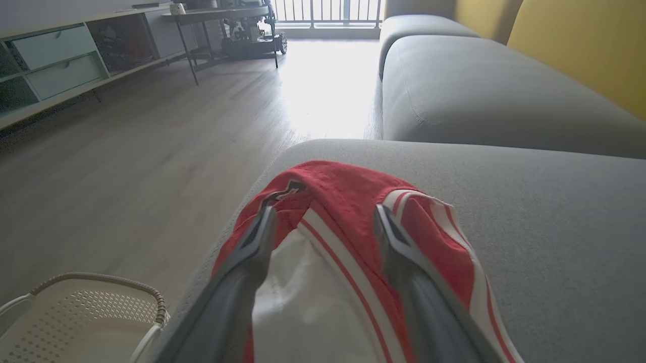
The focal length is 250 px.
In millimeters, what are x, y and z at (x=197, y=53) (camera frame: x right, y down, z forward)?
(-1251, -1221, 2467)

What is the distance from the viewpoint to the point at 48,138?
1.31m

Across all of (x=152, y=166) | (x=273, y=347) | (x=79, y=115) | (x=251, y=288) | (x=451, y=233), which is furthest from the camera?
(x=79, y=115)

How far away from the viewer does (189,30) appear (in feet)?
7.41

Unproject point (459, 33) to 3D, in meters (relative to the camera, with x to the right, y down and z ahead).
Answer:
(0.786, -0.801, 1.372)

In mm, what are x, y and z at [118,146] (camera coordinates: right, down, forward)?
(-1010, -135, 1202)

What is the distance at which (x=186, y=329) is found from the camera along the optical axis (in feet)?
0.18

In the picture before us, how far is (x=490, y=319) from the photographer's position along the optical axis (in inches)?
6.63

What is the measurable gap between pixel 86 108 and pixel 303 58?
1.78 m

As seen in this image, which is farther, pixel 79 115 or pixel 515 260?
pixel 79 115

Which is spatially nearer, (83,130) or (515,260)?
(515,260)

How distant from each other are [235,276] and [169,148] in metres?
1.31

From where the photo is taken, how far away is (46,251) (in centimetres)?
71.8

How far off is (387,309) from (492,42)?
1.39 m

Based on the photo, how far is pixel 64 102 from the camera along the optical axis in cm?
163.3

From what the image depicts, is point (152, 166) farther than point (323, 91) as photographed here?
No

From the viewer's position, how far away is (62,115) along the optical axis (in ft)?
5.16

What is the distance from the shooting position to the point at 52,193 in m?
0.93

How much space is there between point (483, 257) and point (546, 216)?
0.333 ft

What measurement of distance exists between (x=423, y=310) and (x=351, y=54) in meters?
2.74

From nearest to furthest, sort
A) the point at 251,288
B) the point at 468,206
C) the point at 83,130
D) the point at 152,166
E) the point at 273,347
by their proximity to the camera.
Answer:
the point at 251,288, the point at 273,347, the point at 468,206, the point at 152,166, the point at 83,130

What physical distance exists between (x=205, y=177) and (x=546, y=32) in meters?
1.48

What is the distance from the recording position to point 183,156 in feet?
3.66
